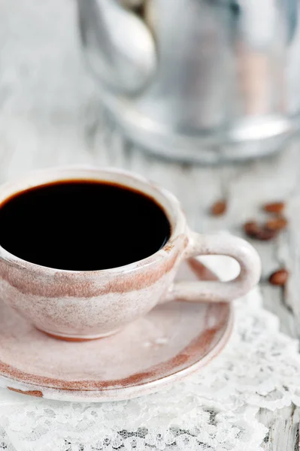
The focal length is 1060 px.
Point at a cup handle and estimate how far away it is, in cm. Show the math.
Position in the image: (215, 286)
Endpoints: (165, 301), (255, 249)
Size in the image = √((255 − 165)² + (301 − 249)²) = 104 px
True size ≈ 4.1 cm
Distance = focal length × true size / size in the image = 1060 × 4.1 / 104 = 41.8 cm
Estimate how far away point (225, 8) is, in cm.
50.4
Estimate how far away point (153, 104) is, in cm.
54.3
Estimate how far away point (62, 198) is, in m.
0.435
